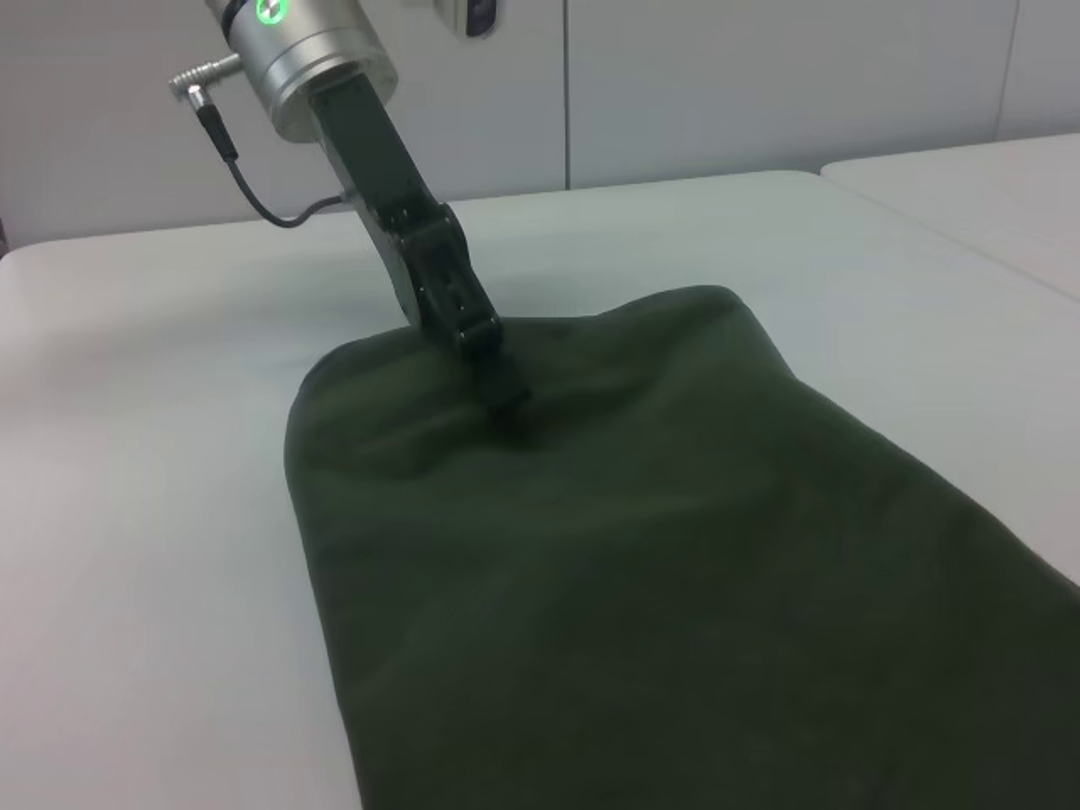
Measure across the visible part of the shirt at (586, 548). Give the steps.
Physical size ≈ 25.8 cm
Edges: (304, 548), (1026, 548)
Apparent size = 1026 - 304 = 722 px
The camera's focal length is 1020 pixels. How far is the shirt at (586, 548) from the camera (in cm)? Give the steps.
Distance from the camera = focal length * physical size / apparent size = 1020 * 25.8 / 722 = 36.4 cm
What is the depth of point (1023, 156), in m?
0.853
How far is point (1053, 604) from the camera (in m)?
0.335
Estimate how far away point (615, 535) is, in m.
0.372
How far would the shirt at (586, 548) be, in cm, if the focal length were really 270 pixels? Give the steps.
Distance from the camera = focal length * physical size / apparent size = 270 * 25.8 / 722 = 9.6 cm
